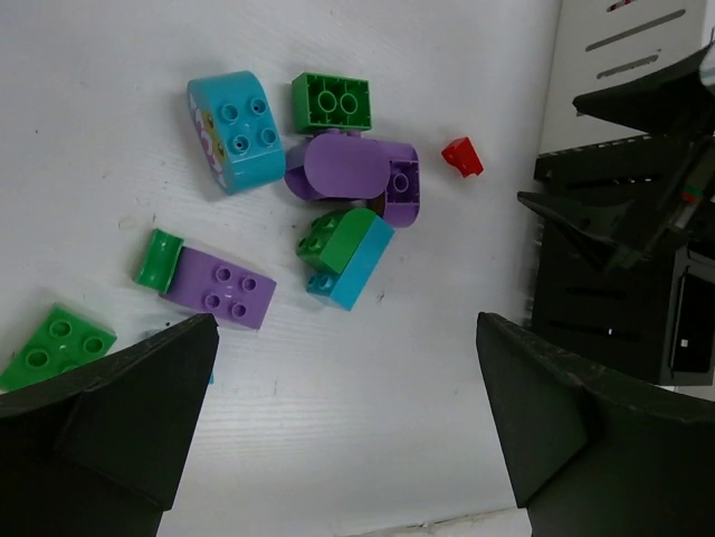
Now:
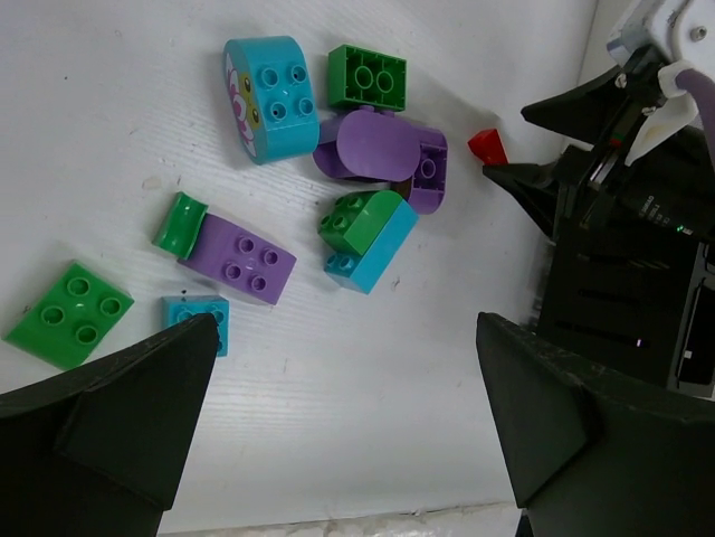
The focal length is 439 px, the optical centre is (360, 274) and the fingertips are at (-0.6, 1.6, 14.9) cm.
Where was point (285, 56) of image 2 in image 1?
[244, 91]
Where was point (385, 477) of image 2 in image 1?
[388, 490]
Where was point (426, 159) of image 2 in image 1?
[398, 173]
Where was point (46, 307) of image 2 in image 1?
[30, 351]
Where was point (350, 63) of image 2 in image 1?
[312, 89]
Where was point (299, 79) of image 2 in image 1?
[260, 111]
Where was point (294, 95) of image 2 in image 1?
[256, 127]
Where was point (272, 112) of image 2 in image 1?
[236, 145]
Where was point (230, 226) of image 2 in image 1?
[207, 257]
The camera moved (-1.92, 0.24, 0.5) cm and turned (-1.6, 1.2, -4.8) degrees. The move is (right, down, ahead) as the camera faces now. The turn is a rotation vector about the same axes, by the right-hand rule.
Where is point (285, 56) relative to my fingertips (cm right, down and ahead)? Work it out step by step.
Match in image 1: (244, 91)
Lens distortion: small
With the camera's turn undone = (244, 91) rotated by (1.6, -1.2, 4.8) degrees = (249, 66)
Shift in x = 249 − 285 = -36 px
Pixels from centre = 249 − 360 = -111 px
Depth = (focal length × move right − pixels from centre × move ahead) ÷ shift = (439 × (-1.92) − (-111) × 0.5) ÷ (-36) = (-842.88 − (-55.5)) ÷ (-36) = -787.38 ÷ (-36) = 21.9 cm
Right of the camera = (x − centre x) × depth ÷ focal length = (285 − 360) × 21.9 ÷ 439 = -3.7 cm
Down from the camera = (y − centre y) × depth ÷ focal length = (56 − 274) × 21.9 ÷ 439 = -10.9 cm
Offset = (right, down, depth) − fingertips = (-3.7, -10.9, 21.9) − (-0.6, 1.6, 14.9) = (-3.1, -12.5, 7.0) cm
Between the fingers? no
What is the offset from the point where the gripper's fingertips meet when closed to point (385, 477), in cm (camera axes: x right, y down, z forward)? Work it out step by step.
Match in image 1: (388, 490)
Lens distortion: small
With the camera's turn undone = (388, 490) rotated by (1.6, -1.2, 4.8) degrees = (361, 476)
Shift in x = 361 − 385 = -24 px
Pixels from centre = 361 − 360 = 1 px
Depth = (focal length × move right − pixels from centre × move ahead) ÷ shift = (439 × (-1.92) − 1 × 0.5) ÷ (-24) = (-842.88 − 0.5) ÷ (-24) = -843.38 ÷ (-24) = 35.1 cm
Right of the camera = (x − centre x) × depth ÷ focal length = (385 − 360) × 35.1 ÷ 439 = 2.0 cm
Down from the camera = (y − centre y) × depth ÷ focal length = (477 − 274) × 35.1 ÷ 439 = 16.2 cm
Offset = (right, down, depth) − fingertips = (2.0, 16.2, 35.1) − (-0.6, 1.6, 14.9) = (2.6, 14.6, 20.2) cm
Between the fingers? no
